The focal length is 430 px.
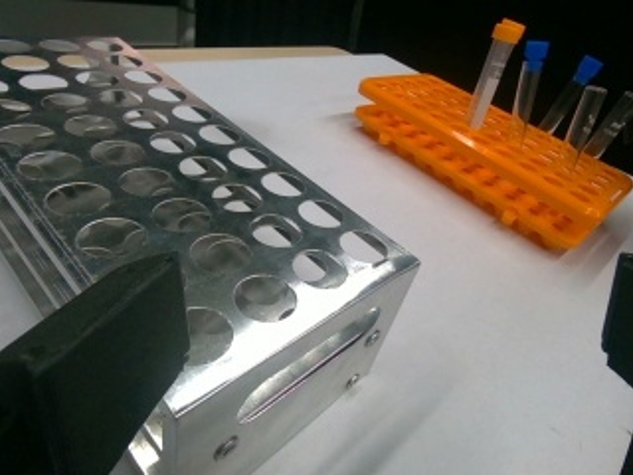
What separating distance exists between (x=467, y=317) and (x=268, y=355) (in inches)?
6.65

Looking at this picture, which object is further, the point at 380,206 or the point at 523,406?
the point at 380,206

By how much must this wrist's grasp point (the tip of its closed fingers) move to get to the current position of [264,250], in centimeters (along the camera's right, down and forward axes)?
(-3.8, -0.2, 3.5)

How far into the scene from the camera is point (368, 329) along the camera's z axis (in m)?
0.165

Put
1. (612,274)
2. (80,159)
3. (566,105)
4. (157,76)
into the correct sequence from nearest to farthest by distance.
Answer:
(80,159) → (157,76) → (612,274) → (566,105)

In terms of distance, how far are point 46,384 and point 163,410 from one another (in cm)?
5.5

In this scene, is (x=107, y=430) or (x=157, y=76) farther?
(x=157, y=76)

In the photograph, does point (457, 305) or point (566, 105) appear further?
point (566, 105)

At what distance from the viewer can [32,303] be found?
0.670 feet

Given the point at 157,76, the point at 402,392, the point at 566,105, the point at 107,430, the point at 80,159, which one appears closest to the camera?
the point at 107,430

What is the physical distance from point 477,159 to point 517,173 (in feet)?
0.114

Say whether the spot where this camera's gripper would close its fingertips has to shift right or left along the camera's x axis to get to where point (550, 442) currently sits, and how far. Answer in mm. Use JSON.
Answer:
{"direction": "right", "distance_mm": 90}

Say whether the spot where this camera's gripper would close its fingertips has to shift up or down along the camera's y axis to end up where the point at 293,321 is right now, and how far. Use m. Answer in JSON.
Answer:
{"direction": "down", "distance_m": 0.018}

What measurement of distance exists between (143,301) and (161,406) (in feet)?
0.147

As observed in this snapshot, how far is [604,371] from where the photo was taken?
0.234 m

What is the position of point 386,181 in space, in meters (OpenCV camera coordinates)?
(0.060, -0.048, 0.359)

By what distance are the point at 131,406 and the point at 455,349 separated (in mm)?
192

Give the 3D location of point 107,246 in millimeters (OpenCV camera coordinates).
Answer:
(-62, 3, 134)

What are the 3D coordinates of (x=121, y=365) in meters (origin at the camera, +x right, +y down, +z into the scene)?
(-0.029, 0.019, 0.067)

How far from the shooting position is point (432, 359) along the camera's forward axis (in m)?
0.218

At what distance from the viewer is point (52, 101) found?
0.647 ft

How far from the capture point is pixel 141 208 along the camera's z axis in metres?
0.151

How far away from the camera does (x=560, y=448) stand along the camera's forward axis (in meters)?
0.190

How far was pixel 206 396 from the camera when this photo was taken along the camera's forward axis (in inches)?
4.14

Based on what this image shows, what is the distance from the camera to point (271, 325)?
123mm

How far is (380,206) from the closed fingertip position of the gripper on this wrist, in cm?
21.8

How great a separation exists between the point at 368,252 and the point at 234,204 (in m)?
0.054
